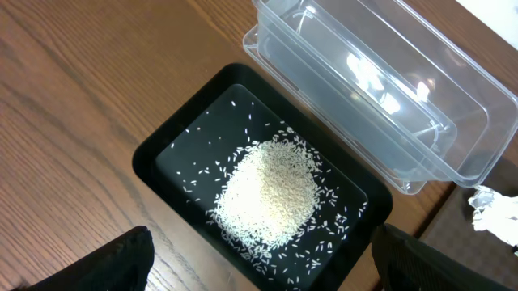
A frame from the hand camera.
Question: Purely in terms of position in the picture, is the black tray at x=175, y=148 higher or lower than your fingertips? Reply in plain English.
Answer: In the picture, the black tray at x=175, y=148 appears higher than the fingertips.

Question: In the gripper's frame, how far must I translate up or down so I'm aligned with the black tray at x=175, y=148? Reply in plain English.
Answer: The up/down move of the end effector in its own frame that lines it up with the black tray at x=175, y=148 is 7.8 centimetres down.

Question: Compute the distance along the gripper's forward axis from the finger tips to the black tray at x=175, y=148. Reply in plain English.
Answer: The forward distance from the fingertips along the gripper's axis to the black tray at x=175, y=148 is 22.9 centimetres.

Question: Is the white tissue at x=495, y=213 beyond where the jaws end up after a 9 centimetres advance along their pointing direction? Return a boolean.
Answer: True

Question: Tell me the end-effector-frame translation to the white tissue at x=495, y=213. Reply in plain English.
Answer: Measured from the fingertips in the gripper's frame, the white tissue at x=495, y=213 lies 30.7 centimetres right, 15.7 centimetres down and 19.6 centimetres forward.

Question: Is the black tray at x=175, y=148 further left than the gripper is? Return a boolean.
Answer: True

